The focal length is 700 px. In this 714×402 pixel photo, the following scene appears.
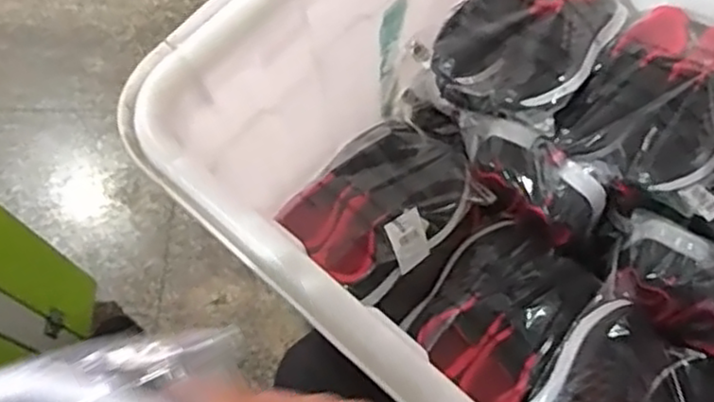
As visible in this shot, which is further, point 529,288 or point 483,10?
point 483,10

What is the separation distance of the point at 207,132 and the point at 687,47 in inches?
25.82

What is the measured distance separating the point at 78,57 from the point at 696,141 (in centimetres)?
116.9

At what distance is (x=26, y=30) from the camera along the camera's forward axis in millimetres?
1512

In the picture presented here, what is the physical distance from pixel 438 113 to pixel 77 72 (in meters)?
0.78

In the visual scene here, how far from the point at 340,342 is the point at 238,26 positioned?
330mm

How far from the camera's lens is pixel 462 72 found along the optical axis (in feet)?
3.11

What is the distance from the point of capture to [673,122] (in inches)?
33.40

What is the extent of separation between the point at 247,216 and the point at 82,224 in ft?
2.76

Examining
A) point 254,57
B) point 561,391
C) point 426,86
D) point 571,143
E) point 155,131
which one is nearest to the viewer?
point 155,131

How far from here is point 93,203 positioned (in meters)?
1.35

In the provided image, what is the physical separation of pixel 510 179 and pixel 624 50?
0.23 metres

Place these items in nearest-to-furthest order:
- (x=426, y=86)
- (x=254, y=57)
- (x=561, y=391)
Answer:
(x=254, y=57) → (x=561, y=391) → (x=426, y=86)

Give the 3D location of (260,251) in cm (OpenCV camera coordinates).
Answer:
(-7.9, 4.2, 58.0)

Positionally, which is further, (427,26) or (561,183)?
(427,26)

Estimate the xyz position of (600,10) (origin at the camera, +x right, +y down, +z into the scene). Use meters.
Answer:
(0.333, -0.259, 0.940)

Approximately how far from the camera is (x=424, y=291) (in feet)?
3.02

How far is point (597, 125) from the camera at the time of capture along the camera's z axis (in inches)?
35.46

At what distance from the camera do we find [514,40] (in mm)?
935

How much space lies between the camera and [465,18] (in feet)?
3.19

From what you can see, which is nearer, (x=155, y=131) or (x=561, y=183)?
(x=155, y=131)

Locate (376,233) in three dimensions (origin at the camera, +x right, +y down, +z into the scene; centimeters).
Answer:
(2.6, 4.1, 87.6)

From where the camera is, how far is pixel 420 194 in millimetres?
900
